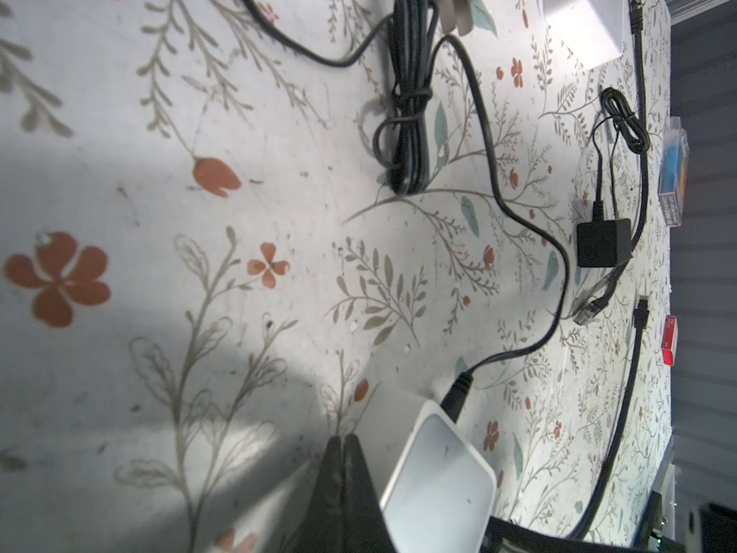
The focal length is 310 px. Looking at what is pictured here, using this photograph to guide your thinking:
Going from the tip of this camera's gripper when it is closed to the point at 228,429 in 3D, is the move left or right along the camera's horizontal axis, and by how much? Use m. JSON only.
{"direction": "left", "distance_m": 0.030}

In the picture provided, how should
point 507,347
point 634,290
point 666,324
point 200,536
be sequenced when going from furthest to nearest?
point 666,324
point 634,290
point 507,347
point 200,536

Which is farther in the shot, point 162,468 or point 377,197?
point 377,197

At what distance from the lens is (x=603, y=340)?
33.3cm

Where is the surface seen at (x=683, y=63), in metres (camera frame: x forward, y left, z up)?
(0.610, -0.563, 0.359)

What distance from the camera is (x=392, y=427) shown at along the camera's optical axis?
0.343 feet

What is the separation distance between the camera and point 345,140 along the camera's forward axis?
0.355 feet

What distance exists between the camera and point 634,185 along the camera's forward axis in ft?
1.380

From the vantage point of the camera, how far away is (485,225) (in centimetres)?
17.4

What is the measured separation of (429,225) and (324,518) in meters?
0.109

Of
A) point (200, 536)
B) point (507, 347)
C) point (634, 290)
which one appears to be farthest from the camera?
point (634, 290)

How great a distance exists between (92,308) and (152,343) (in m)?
0.014

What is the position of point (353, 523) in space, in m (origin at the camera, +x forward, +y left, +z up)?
(0.063, 0.003, -0.047)

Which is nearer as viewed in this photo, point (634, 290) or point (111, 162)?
point (111, 162)

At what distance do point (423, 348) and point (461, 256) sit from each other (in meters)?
0.048

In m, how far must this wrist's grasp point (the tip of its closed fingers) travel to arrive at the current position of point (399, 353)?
0.046

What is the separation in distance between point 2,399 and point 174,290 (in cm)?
3.5

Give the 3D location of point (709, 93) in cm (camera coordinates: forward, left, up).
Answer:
(59.2, -58.8, 29.7)

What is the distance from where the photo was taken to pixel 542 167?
22.5 cm

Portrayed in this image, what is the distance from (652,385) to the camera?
1.686ft

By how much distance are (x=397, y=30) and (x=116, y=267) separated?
0.369 feet

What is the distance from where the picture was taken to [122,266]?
2.58 inches

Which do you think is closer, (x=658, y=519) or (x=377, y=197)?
(x=377, y=197)

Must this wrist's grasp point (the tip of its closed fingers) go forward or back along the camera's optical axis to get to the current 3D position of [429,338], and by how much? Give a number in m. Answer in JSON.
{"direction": "forward", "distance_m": 0.048}

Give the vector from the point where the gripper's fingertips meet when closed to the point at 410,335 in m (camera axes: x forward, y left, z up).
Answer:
(0.039, -0.026, 0.028)

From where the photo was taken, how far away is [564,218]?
0.834 ft

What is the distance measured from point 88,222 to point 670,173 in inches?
28.16
